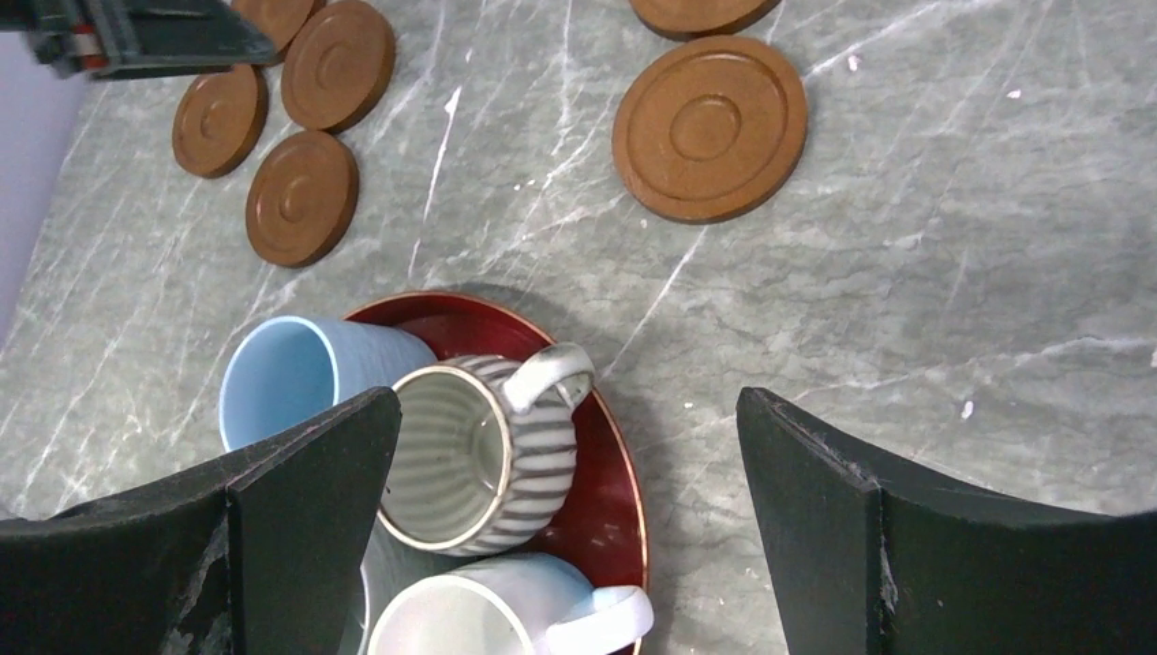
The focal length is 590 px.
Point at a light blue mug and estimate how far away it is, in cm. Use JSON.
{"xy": [307, 362], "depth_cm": 34.9}
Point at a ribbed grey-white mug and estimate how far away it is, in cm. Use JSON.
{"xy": [479, 476], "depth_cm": 33.5}
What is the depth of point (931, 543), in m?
0.066
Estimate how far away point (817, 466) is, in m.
0.097
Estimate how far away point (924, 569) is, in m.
0.067
